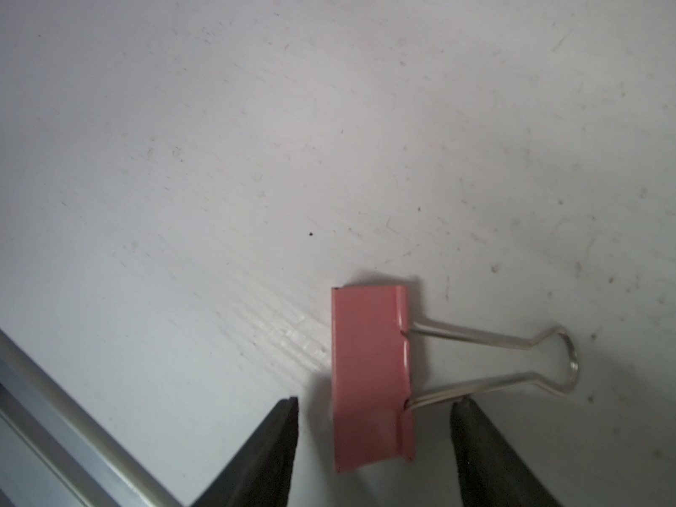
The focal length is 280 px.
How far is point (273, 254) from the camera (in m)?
0.112
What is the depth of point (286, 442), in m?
0.085
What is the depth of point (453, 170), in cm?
10.6
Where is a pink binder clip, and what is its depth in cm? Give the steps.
Position in the image: (375, 402)
Endpoints: (332, 379), (577, 374)
Size in pixels = √((577 - 332)² + (379 - 374)²) = 245 px
True size ≈ 8.1 cm
Depth = focal length · true size / size in pixels = 280 · 8.1 / 245 = 9.3 cm
